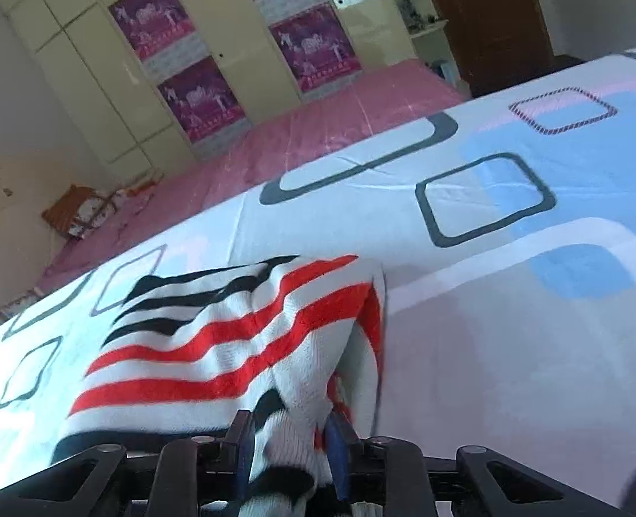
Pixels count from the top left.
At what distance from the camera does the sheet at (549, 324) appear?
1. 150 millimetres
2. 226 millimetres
2. 226 millimetres
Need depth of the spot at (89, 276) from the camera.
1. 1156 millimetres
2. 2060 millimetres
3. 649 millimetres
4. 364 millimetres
3. 649 millimetres
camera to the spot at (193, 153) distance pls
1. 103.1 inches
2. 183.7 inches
1. 103.1 inches
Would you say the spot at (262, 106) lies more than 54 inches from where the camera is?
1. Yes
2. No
1. Yes
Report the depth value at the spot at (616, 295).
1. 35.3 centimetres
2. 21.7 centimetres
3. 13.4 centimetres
2. 21.7 centimetres
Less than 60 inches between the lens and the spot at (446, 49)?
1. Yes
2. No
2. No
